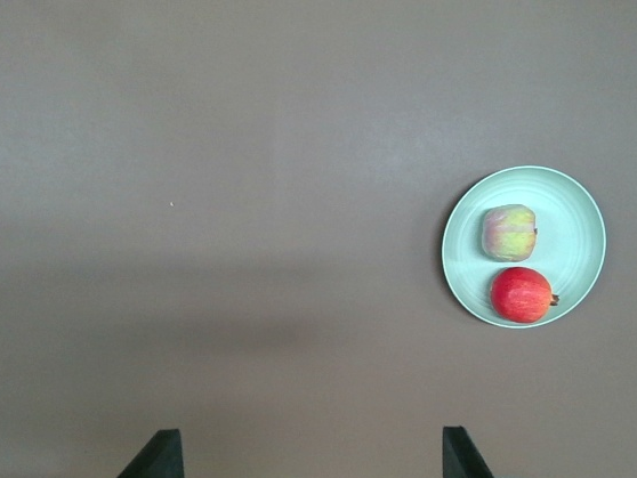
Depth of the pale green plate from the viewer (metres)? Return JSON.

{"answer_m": 0.614}

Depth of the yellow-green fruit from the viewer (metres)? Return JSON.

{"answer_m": 0.556}

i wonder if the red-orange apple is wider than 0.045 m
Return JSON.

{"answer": true}

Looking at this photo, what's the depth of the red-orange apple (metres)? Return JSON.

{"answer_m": 0.577}

